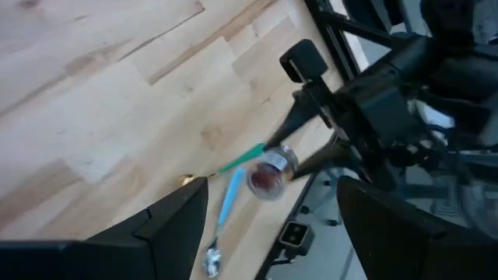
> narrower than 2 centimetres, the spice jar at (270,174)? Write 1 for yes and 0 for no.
0
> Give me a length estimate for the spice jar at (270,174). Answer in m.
Based on the photo, the length of the spice jar at (270,174) is estimated at 0.059 metres.
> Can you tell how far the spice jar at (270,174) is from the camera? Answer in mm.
The spice jar at (270,174) has a depth from the camera of 242 millimetres.
